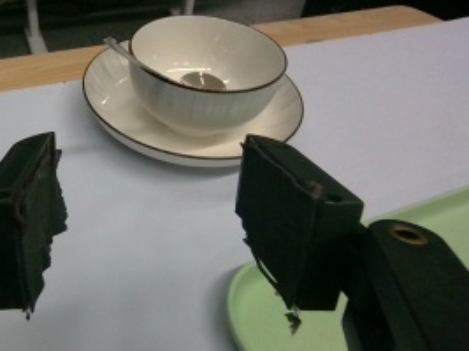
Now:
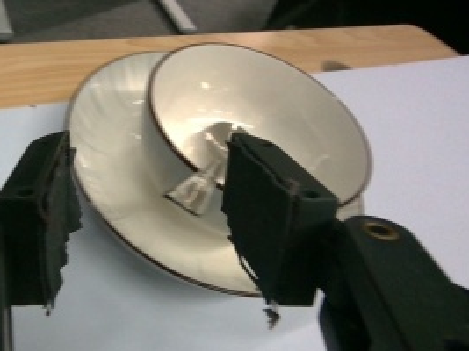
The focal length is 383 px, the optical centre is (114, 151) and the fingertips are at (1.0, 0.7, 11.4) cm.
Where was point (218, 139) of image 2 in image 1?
[193, 84]
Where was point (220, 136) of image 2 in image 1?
[193, 81]
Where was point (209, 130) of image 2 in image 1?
[185, 78]
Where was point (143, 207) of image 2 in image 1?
[147, 130]
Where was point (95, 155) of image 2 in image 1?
[108, 103]
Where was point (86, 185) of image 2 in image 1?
[103, 121]
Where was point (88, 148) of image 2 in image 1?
[102, 99]
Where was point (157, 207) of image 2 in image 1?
[156, 131]
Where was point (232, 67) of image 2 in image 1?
[196, 31]
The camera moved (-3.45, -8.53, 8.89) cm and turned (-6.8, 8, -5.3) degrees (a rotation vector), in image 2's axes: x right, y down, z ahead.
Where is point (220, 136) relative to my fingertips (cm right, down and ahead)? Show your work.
In image 1: (193, 81)
Lens distortion: small
With the camera's turn undone = (193, 81) rotated by (6.8, -8, 5.3) degrees = (148, 40)
Disparity in y = 40 - 136 = -96 px
Pixels from centre = 40 - 151 = -111 px
Depth = (focal length * move down - pixels from centre * move ahead) / disparity = (383 * (-8.53) - (-111) * 8.89) / (-96) = (-3266.99 - (-986.79)) / (-96) = -2280.2 / (-96) = 23.8 cm
Right of the camera = (x - centre x) * depth / focal length = (220 - 114) * 23.8 / 383 = 6.6 cm
Down from the camera = (y - centre y) * depth / focal length = (136 - 151) * 23.8 / 383 = -0.9 cm
From the fingertips = (right, down, depth) - fingertips = (6.6, -0.9, 23.8) - (1.0, 0.7, 11.4) = (5.6, -1.6, 12.4) cm
Between the fingers? no
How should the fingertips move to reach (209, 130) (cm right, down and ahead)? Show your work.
In image 1: (185, 78)
Lens distortion: small
With the camera's turn undone = (185, 78) rotated by (6.8, -8, 5.3) degrees = (141, 36)
Disparity in y = 36 - 130 = -94 px
Pixels from centre = 36 - 151 = -115 px
Depth = (focal length * move down - pixels from centre * move ahead) / disparity = (383 * (-8.53) - (-115) * 8.89) / (-94) = (-3266.99 - (-1022.35)) / (-94) = -2244.64 / (-94) = 23.9 cm
Right of the camera = (x - centre x) * depth / focal length = (209 - 114) * 23.9 / 383 = 5.9 cm
Down from the camera = (y - centre y) * depth / focal length = (130 - 151) * 23.9 / 383 = -1.3 cm
From the fingertips = (right, down, depth) - fingertips = (5.9, -1.3, 23.9) - (1.0, 0.7, 11.4) = (4.9, -2.0, 12.5) cm
Between the fingers? no
